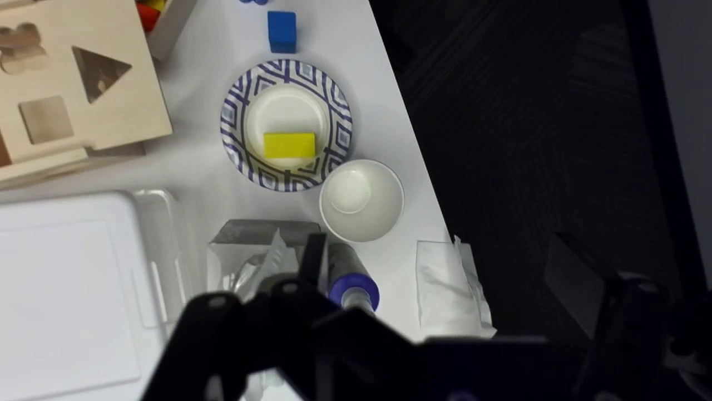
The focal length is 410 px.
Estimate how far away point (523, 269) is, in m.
1.471
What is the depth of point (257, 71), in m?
0.479
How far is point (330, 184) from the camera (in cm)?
48.4
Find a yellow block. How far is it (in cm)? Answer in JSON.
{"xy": [289, 145], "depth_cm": 48.6}
